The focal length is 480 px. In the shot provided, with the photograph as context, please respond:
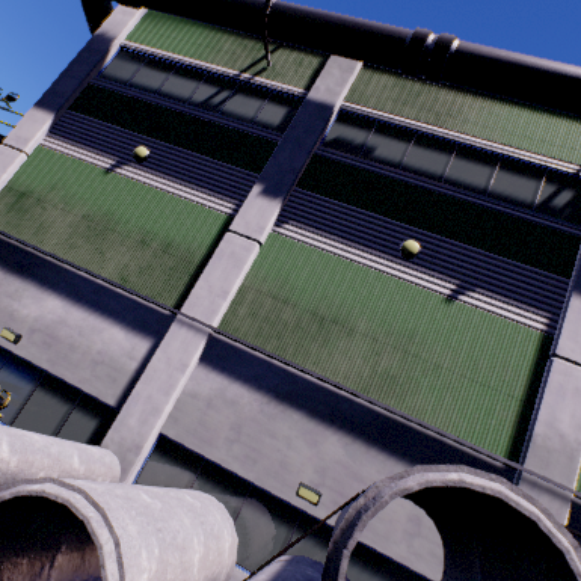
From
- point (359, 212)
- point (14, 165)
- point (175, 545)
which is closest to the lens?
point (175, 545)

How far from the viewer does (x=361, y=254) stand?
12.0m

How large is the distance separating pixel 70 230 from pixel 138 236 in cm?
201

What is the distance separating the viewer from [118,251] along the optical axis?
12670mm

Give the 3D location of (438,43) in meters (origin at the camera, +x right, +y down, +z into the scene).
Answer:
(3.73, -6.27, 12.12)

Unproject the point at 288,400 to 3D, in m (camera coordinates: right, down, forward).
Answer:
(-0.04, 2.41, 10.73)

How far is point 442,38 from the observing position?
1212 cm

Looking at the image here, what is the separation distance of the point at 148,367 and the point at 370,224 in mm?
6440

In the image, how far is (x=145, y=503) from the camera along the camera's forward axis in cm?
600

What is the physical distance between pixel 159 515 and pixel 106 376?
5.96 m

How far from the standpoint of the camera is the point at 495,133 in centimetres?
1303

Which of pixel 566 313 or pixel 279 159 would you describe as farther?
pixel 279 159

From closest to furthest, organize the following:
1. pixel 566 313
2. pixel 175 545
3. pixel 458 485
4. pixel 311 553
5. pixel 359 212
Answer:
pixel 458 485 → pixel 175 545 → pixel 311 553 → pixel 566 313 → pixel 359 212

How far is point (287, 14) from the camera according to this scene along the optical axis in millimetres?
13237

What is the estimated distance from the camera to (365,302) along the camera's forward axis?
1147 cm

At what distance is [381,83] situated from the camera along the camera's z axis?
14120 millimetres

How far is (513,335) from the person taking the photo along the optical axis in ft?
35.6

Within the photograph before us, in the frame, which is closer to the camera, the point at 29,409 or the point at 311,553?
the point at 311,553

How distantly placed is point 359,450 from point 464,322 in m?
3.71

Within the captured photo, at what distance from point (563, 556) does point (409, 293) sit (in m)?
8.03

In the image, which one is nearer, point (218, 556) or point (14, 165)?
point (218, 556)

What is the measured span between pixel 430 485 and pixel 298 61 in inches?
550

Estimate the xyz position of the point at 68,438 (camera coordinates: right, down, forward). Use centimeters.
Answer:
(-505, 335, 1097)
